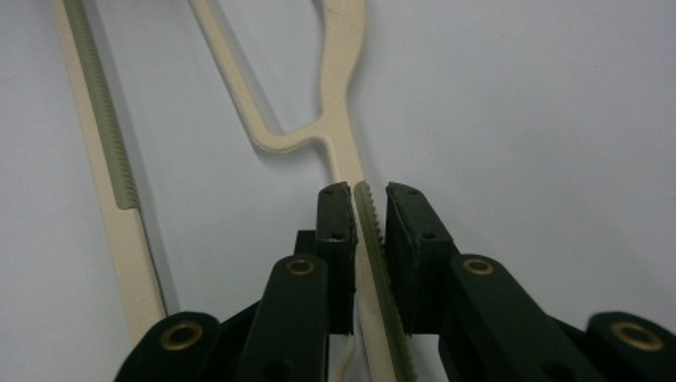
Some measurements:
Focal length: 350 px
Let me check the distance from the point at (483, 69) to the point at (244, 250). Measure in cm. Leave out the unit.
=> 12.0
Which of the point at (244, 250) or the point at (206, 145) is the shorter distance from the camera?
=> point at (244, 250)
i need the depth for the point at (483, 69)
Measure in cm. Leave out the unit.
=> 14.5
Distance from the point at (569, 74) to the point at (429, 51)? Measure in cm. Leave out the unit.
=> 5.9
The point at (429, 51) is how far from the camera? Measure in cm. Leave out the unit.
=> 14.8
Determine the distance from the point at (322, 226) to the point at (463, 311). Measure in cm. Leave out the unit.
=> 3.3
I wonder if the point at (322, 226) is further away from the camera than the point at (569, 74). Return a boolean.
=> False
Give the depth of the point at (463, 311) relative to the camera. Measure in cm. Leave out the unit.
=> 6.1
